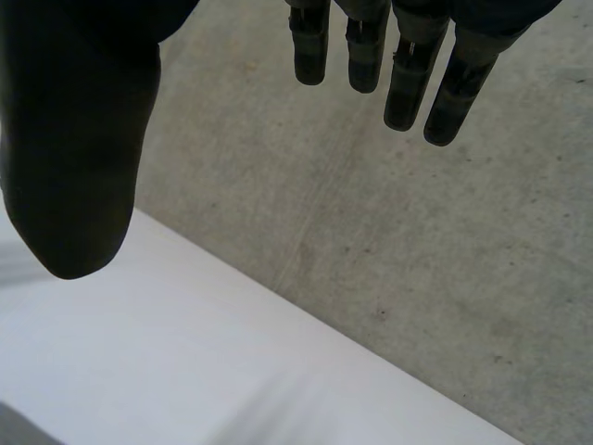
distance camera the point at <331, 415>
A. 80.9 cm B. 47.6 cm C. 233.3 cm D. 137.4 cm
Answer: B
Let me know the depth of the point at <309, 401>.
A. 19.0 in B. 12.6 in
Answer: A
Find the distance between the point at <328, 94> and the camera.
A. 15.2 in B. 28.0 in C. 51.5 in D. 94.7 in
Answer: B
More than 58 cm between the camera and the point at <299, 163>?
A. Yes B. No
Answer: A
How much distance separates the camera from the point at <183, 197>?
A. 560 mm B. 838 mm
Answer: B
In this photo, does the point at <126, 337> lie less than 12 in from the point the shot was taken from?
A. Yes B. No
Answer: B
